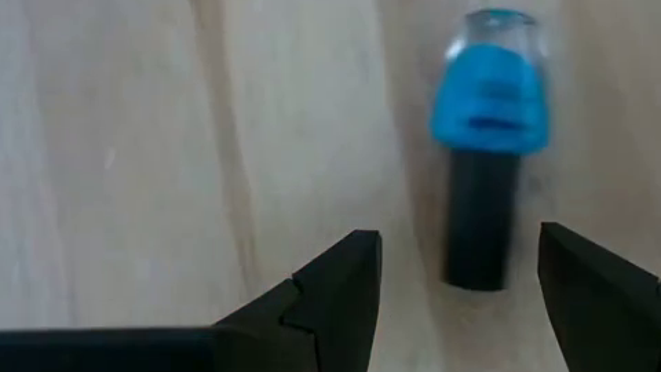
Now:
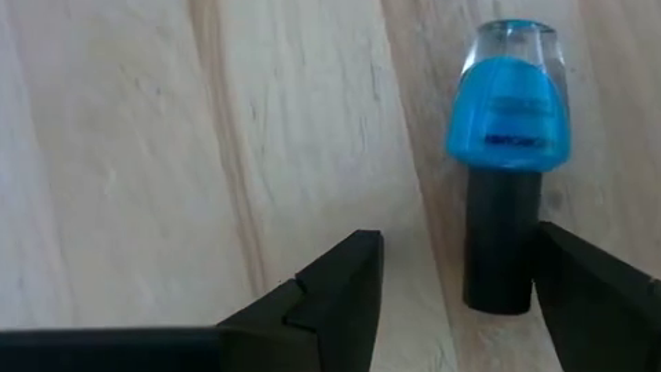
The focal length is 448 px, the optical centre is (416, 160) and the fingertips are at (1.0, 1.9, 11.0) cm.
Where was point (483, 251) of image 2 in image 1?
[463, 230]
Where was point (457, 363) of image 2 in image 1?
[436, 342]
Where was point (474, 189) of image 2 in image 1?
[456, 170]
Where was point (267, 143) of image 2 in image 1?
[261, 127]
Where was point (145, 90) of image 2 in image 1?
[146, 72]
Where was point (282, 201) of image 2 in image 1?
[273, 186]
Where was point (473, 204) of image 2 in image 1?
[455, 185]
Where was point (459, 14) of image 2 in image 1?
[448, 4]
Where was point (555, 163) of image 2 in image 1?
[535, 146]
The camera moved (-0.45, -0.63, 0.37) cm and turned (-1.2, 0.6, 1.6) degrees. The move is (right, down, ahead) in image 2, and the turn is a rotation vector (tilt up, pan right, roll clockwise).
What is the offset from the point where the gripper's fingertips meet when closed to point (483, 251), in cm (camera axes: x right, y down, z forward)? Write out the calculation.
Same point in image 1: (463, 230)
Lens distortion: small
Without the rotation = (463, 230) rotated by (1.2, -0.6, -1.6) degrees = (460, 219)
Shift in y = 219 - 251 = -32 px
Pixels from centre = 219 - 160 = 59 px
Depth = (focal length * move down - pixels from centre * move ahead) / shift = (448 * (-0.63) - 59 * 0.37) / (-32) = (-282.24 - 21.83) / (-32) = -304.07 / (-32) = 9.5 cm
Right of the camera = (x - centre x) * depth / focal length = (483 - 416) * 9.5 / 448 = 1.4 cm
Down from the camera = (y - centre y) * depth / focal length = (251 - 160) * 9.5 / 448 = 1.9 cm
Offset = (right, down, depth) - fingertips = (1.4, 1.9, 9.5) - (1.0, 1.9, 11.0) = (0.4, 0.0, -1.5) cm
Between the fingers? yes
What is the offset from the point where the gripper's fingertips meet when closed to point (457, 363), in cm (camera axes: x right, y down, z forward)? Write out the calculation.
Same point in image 1: (436, 342)
Lens distortion: small
Without the rotation = (436, 342) rotated by (1.2, -0.6, -1.6) degrees = (436, 331)
Shift in y = 331 - 363 = -32 px
Pixels from centre = 331 - 160 = 171 px
Depth = (focal length * move down - pixels from centre * move ahead) / shift = (448 * (-0.63) - 171 * 0.37) / (-32) = (-282.24 - 63.27) / (-32) = -345.51 / (-32) = 10.8 cm
Right of the camera = (x - centre x) * depth / focal length = (457 - 416) * 10.8 / 448 = 1.0 cm
Down from the camera = (y - centre y) * depth / focal length = (363 - 160) * 10.8 / 448 = 4.9 cm
Offset = (right, down, depth) - fingertips = (1.0, 4.9, 10.8) - (1.0, 1.9, 11.0) = (0.0, 3.0, -0.2) cm
Between the fingers? no
